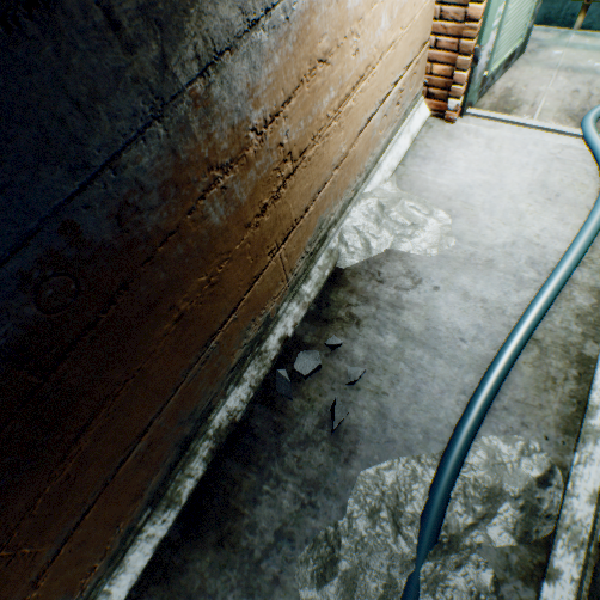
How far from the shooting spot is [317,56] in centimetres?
154

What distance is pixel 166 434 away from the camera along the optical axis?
68.7 inches

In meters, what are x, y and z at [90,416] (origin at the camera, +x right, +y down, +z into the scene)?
(-0.69, 0.38, 1.27)

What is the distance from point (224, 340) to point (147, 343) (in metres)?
0.52

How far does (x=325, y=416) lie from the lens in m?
2.14

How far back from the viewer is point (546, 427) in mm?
1983

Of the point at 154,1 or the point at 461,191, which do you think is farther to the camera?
the point at 461,191

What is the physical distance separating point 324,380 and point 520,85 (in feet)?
10.0

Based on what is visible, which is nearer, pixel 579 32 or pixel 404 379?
pixel 404 379

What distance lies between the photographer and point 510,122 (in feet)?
9.82

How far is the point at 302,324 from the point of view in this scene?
242 centimetres

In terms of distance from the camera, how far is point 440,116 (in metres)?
3.13

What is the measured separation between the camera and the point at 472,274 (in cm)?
243

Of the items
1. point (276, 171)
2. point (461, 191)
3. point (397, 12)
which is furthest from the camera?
point (461, 191)

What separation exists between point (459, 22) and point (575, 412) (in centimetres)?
251

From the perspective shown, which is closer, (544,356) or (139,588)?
(139,588)

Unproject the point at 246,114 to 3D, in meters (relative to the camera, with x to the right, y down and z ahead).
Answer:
(-0.19, -0.66, 1.31)

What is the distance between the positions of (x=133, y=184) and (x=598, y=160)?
308 cm

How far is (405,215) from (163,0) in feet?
6.71

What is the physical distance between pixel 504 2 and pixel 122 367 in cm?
326

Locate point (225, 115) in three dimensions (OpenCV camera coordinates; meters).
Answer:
(-0.25, -0.61, 1.22)

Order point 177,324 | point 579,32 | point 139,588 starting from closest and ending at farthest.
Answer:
point 177,324 < point 139,588 < point 579,32

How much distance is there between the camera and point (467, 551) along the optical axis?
5.81 feet
